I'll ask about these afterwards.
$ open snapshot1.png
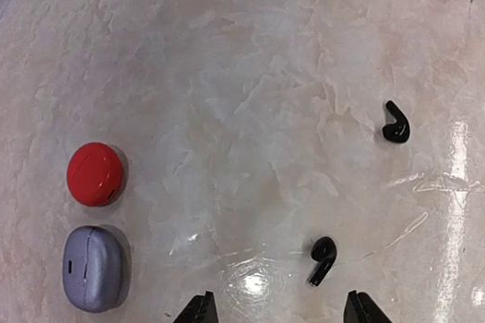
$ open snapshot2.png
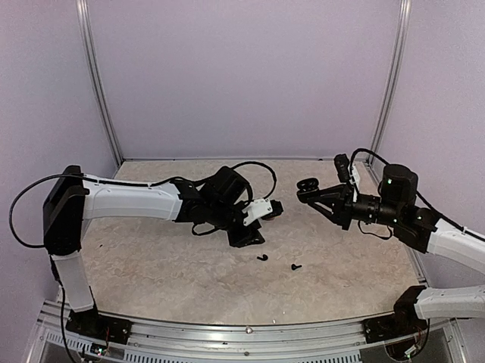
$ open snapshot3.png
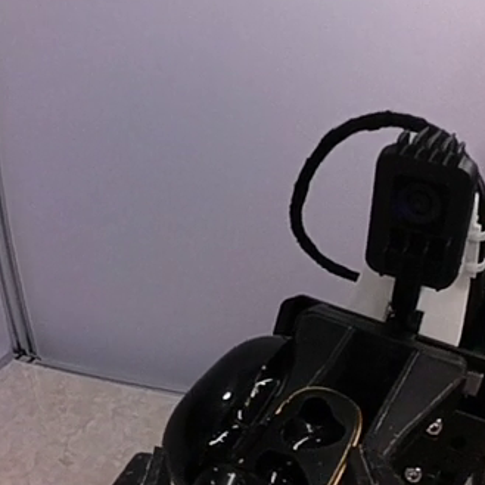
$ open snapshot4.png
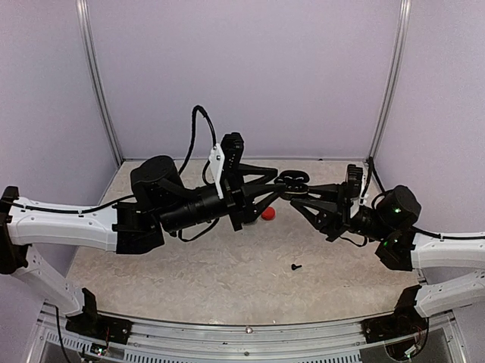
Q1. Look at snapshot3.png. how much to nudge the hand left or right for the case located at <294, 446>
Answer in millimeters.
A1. right 10

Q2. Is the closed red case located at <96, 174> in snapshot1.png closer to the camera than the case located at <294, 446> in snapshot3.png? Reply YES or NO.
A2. NO

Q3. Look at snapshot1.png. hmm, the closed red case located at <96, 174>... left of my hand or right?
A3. left

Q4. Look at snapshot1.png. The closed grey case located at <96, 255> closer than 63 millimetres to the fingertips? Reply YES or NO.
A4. NO

